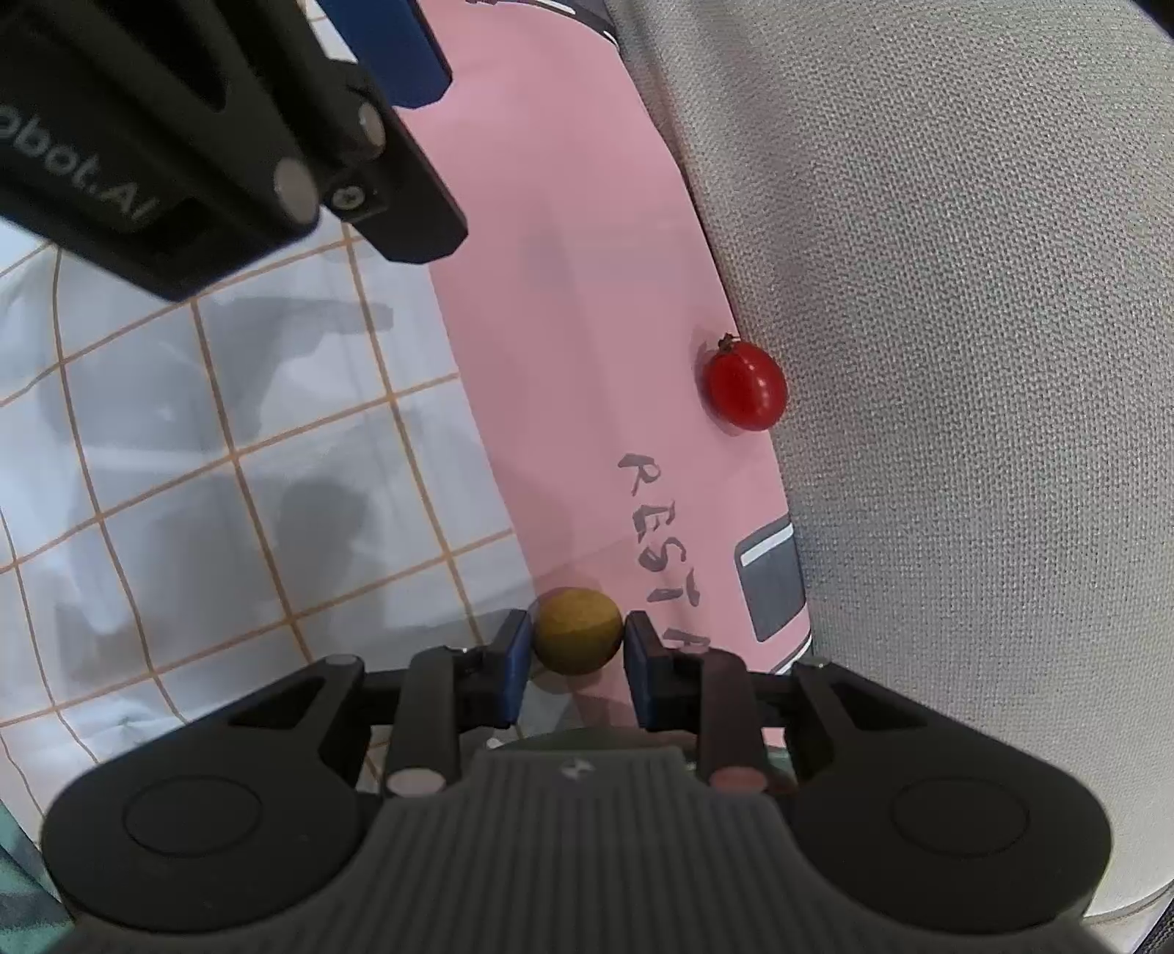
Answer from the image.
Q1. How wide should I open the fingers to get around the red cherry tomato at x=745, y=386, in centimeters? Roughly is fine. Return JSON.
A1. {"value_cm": 3}

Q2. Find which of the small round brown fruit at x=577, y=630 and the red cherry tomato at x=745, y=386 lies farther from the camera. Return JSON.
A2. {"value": "red cherry tomato"}

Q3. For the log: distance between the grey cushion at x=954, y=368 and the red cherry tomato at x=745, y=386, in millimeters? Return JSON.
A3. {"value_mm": 75}

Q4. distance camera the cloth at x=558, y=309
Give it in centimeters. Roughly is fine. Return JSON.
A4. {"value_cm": 16}

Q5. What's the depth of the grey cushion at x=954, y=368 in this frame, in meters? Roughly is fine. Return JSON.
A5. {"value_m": 0.15}

